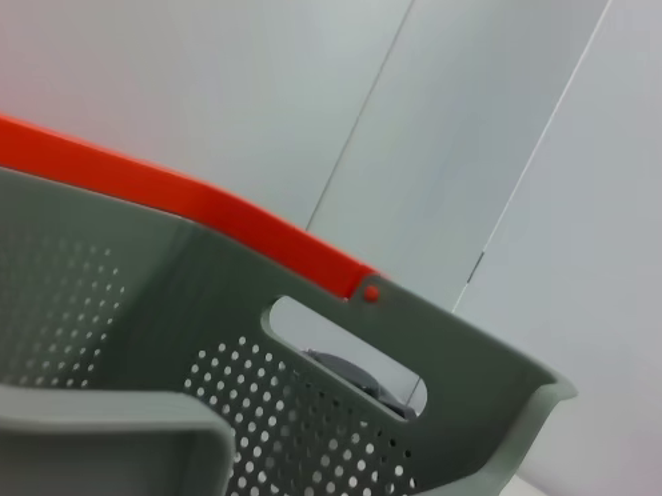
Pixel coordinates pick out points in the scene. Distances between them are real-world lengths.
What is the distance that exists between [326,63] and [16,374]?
31.0 centimetres

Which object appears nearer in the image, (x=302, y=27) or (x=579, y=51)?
(x=302, y=27)

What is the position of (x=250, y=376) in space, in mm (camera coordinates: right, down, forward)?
(-47, 76, 474)

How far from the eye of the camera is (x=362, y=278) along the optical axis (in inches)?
17.83

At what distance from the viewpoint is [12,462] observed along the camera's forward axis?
0.118m

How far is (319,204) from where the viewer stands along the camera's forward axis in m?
0.668

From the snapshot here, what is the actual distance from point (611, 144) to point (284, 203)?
447 millimetres

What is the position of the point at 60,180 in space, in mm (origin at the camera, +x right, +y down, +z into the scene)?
(-137, -34, 408)

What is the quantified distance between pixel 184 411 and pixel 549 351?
2.758 feet

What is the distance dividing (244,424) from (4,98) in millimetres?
222

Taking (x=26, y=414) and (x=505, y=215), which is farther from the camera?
(x=505, y=215)

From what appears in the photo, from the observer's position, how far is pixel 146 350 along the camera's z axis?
487 mm

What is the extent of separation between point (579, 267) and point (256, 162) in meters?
0.476

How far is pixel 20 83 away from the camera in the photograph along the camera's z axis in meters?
0.409

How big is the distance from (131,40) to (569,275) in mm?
621

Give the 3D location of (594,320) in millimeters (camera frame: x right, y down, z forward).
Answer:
(286, 79, 908)

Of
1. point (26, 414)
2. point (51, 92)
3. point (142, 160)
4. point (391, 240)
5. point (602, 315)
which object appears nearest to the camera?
point (26, 414)

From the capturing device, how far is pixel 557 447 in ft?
3.014

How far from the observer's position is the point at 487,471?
31.0 cm

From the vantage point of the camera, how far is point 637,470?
87.9 centimetres

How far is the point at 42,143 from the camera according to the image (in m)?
0.391

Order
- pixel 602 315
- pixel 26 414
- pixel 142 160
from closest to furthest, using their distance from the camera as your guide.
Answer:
1. pixel 26 414
2. pixel 142 160
3. pixel 602 315
